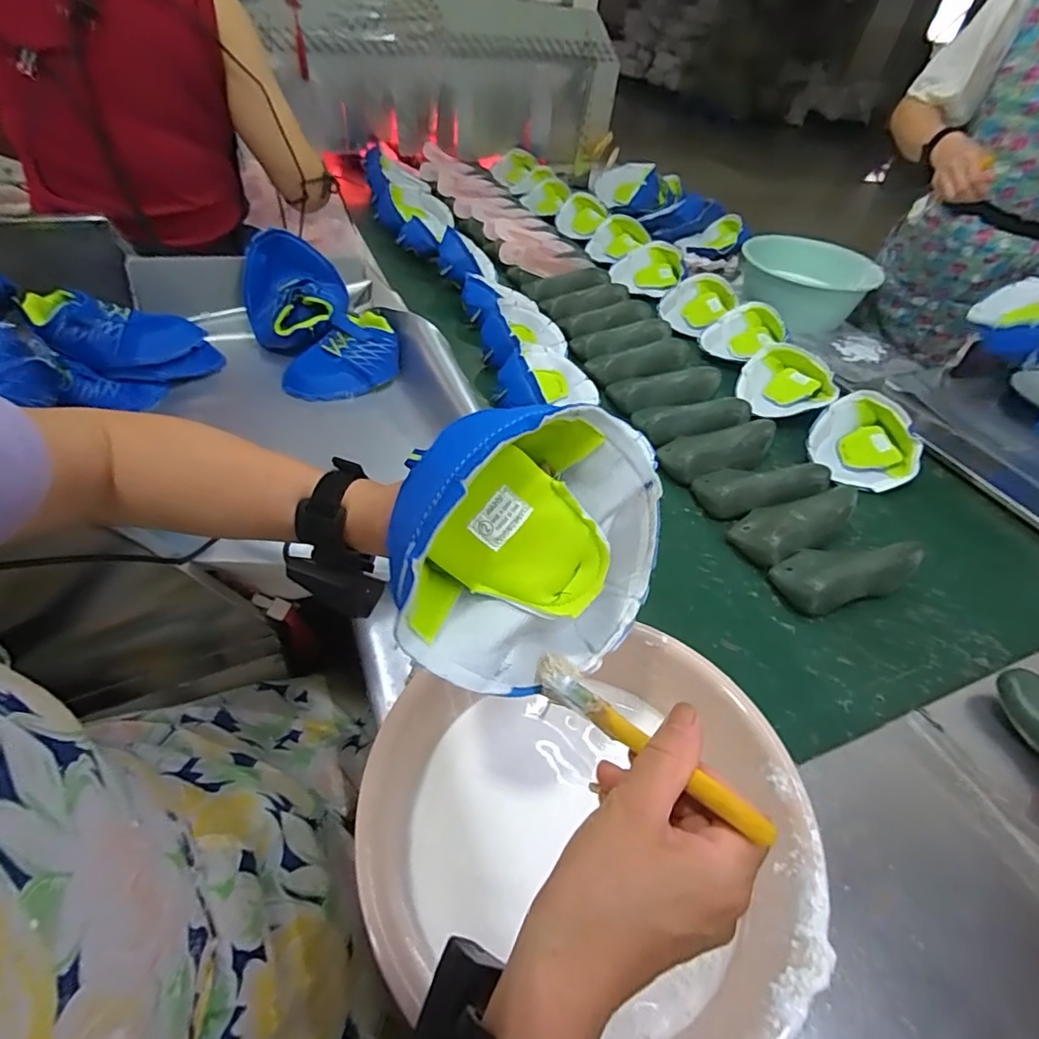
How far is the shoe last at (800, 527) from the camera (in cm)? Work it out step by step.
Endpoints: (728, 543), (858, 493)
True size ≈ 20.3 cm
Apparent size = √((858 − 728)² + (543 − 493)²) = 139 px
Focal length ≈ 550 px
Distance = focal length × true size / apparent size = 550 × 20.3 / 139 = 80.3 cm
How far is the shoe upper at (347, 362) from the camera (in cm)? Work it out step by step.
Endpoints: (293, 396), (384, 317)
True size ≈ 19.7 cm
Apparent size = √((384 − 293)² + (396 − 317)²) = 121 px
Distance = focal length × true size / apparent size = 550 × 19.7 / 121 = 89.5 cm
